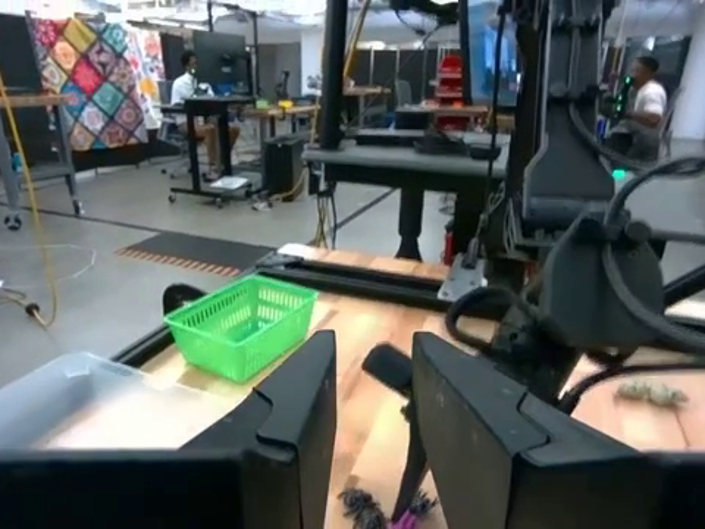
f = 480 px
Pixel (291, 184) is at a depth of 4.45 meters.
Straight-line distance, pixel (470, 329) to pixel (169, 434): 0.38 meters.
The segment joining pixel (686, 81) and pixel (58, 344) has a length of 5.77 meters.
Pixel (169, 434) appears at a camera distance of 0.41 meters.
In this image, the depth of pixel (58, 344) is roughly 2.12 meters.
